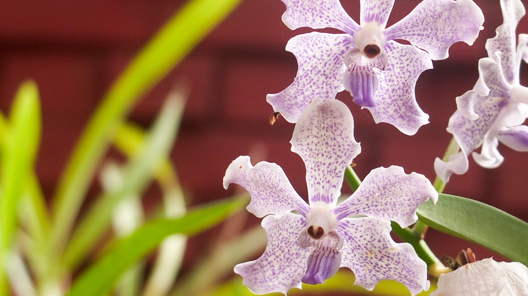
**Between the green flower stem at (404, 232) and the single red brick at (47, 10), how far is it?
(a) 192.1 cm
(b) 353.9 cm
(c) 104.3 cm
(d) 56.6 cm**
(d)

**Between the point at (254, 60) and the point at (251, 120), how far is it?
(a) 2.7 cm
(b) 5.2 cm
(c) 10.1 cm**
(b)

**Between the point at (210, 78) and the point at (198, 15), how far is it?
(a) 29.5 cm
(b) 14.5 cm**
(b)

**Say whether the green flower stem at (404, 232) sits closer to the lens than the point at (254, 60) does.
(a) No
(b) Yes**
(b)

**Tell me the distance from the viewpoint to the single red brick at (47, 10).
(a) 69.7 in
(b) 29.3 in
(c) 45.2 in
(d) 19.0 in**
(b)

